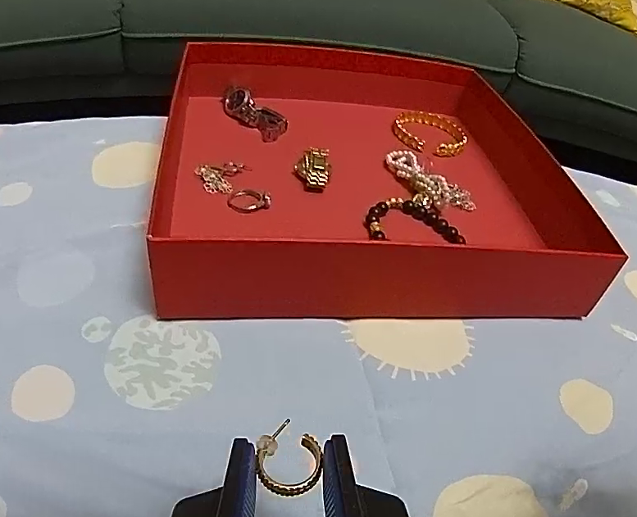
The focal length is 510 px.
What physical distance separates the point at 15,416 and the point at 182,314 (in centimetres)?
8.7

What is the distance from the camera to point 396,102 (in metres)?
0.415

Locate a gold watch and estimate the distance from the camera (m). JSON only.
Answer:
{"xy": [313, 170], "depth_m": 0.310}

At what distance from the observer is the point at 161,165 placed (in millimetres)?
230

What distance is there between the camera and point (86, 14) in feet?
2.347

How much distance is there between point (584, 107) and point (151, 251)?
96.1 cm

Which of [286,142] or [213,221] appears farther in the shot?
[286,142]

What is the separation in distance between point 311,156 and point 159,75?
2.058 ft

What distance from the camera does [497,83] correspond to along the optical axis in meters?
0.875

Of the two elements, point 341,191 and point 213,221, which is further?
point 341,191

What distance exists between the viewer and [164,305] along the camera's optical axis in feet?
0.703

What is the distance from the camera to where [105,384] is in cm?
19.4

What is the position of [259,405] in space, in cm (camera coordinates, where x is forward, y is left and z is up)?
(19.9, 2.4, -5.9)

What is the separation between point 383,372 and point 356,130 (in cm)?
21.6

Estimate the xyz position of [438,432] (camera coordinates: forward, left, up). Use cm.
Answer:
(20.2, -5.1, -7.2)

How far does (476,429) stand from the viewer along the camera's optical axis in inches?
8.09

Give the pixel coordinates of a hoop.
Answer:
(291,478)

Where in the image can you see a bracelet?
(430, 133)

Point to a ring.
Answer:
(250,200)

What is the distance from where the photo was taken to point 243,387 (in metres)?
0.204

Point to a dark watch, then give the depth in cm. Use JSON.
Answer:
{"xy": [254, 112], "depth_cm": 35.6}

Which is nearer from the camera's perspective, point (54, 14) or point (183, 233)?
point (183, 233)
